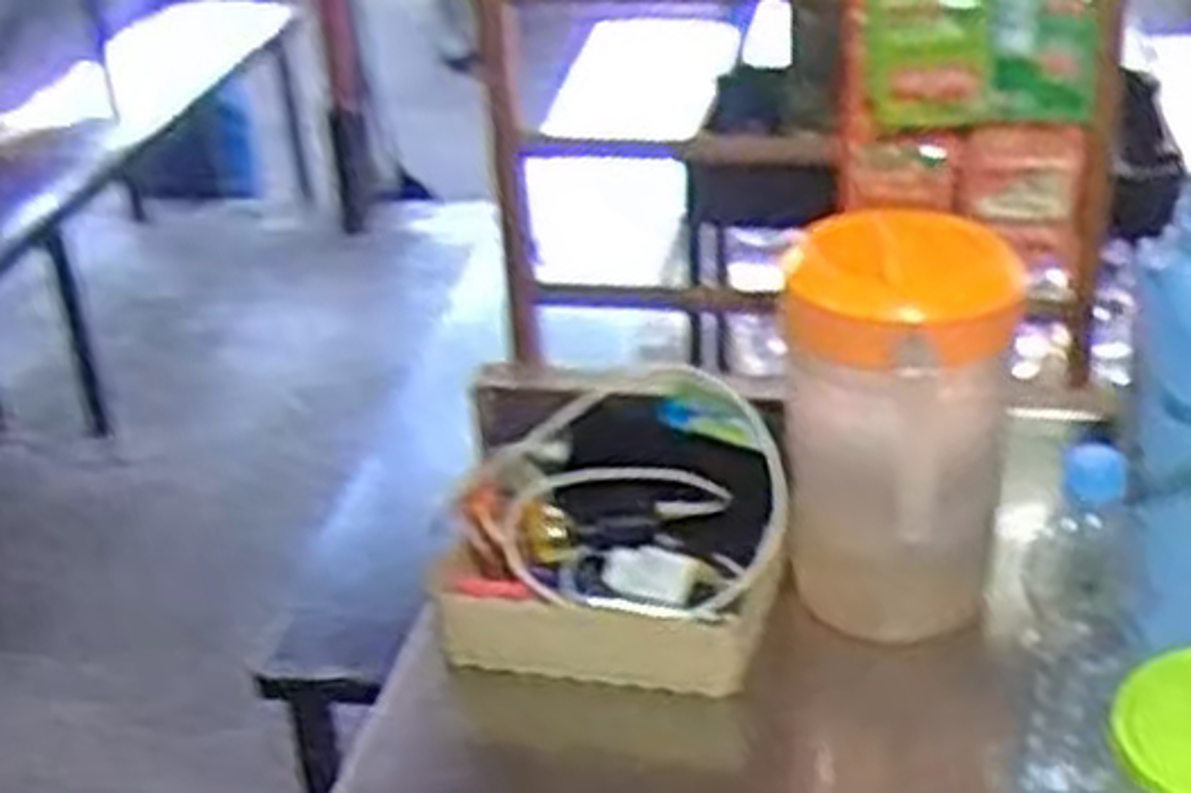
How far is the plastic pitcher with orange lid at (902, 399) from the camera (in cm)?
114.5
